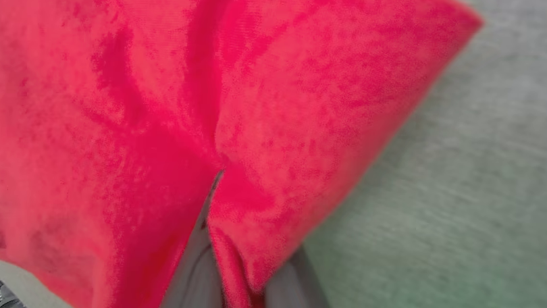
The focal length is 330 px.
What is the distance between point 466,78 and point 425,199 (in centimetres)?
3.5

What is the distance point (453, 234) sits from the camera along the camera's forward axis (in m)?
0.093

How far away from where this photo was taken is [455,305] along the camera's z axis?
0.301ft

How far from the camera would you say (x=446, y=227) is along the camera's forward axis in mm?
93

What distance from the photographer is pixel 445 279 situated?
0.305 feet

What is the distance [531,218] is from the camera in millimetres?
87

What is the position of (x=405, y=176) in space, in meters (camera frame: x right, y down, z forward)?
(0.037, 0.006, 0.097)

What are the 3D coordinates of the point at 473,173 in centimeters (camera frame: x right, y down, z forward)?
(5.3, 0.5, 9.1)

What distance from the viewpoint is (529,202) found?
0.087 metres

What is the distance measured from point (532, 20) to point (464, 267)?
0.221 feet

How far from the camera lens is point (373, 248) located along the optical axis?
3.89 inches

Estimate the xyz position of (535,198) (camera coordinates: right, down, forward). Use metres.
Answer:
(0.066, 0.011, 0.087)

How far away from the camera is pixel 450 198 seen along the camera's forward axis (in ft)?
0.305

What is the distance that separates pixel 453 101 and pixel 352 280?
5.9 centimetres

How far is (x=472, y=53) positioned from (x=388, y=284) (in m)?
0.068

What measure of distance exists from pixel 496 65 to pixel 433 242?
0.164 ft

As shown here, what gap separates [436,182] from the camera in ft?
0.309
